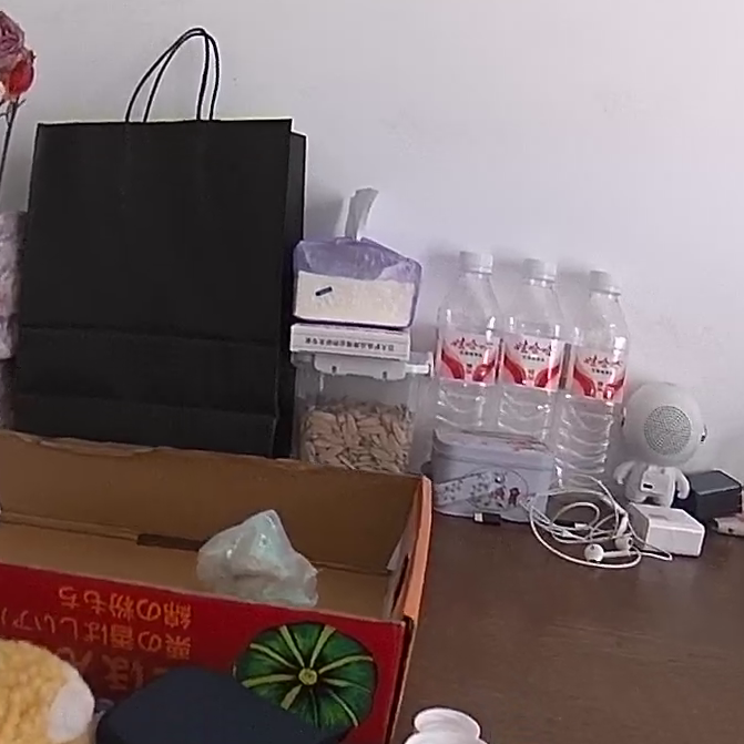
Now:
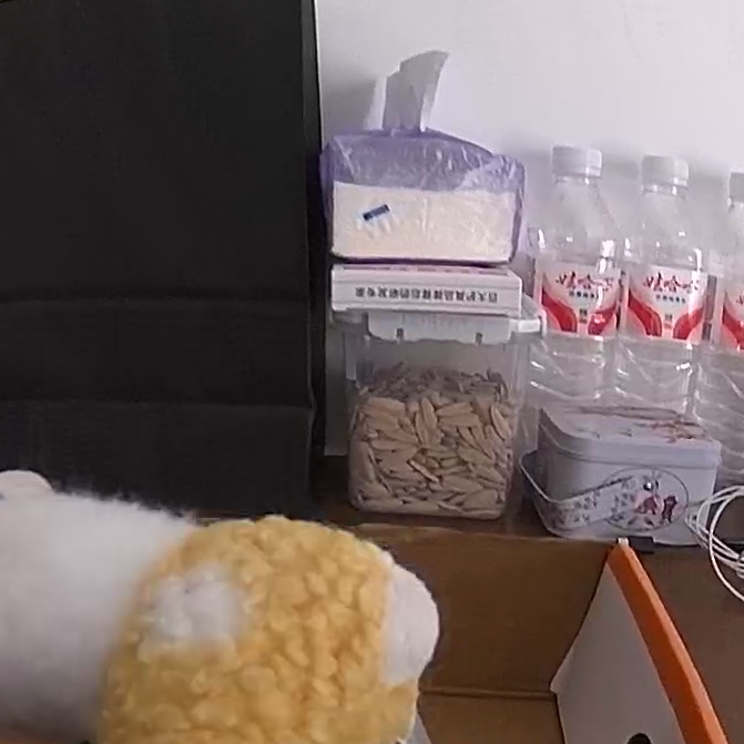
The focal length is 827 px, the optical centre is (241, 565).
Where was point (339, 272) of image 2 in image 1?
[297, 327]
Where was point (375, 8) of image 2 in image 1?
[347, 147]
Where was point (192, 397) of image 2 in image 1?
[198, 404]
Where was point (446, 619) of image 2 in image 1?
[329, 517]
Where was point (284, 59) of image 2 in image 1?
[275, 188]
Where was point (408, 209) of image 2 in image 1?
[344, 290]
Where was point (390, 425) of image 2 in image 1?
[326, 430]
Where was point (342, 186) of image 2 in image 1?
[303, 274]
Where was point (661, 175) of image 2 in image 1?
[535, 273]
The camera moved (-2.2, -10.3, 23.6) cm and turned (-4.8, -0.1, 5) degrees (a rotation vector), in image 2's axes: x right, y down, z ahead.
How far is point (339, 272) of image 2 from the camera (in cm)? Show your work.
Same point in image 1: (297, 327)
Lens distortion: too large to triangulate
Depth ≈ 39.5 cm
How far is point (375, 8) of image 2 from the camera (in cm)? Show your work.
Same point in image 1: (347, 147)
Lens distortion: too large to triangulate
Depth ≈ 45.3 cm
